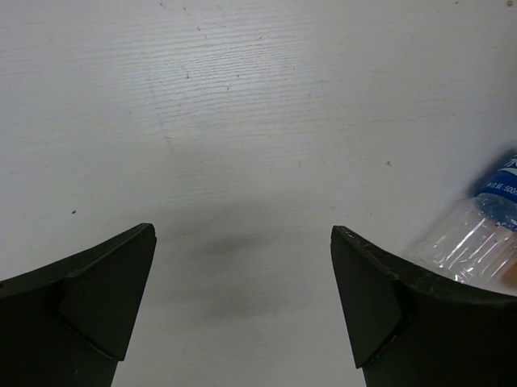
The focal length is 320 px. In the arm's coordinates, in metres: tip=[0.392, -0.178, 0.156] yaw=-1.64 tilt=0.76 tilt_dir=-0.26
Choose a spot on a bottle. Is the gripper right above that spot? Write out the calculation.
Bottle: pixel (471, 247)
Where the gripper would land: (220, 192)
Offset right in the image: about 0.266 m
Offset up in the image: about -0.066 m
Image right, in the arm's axes = (cos(yaw), sin(yaw)) = (cos(-1.64), sin(-1.64)) = (-0.069, -0.998)
Image up, in the arm's axes = (-sin(yaw), cos(yaw)) = (0.998, -0.069)
Move = offset right * image right + offset up * image up = 0.266 * (-0.069, -0.998) + (-0.066) * (0.998, -0.069) = (-0.084, -0.261) m
Target = tip + move = (0.392, -0.178) + (-0.084, -0.261) = (0.308, -0.439) m
Distance to move = sqrt((-0.084)^2 + (-0.261)^2) = 0.274 m
Lined up (within 0.02 m)? 0.274 >= 0.02, so no
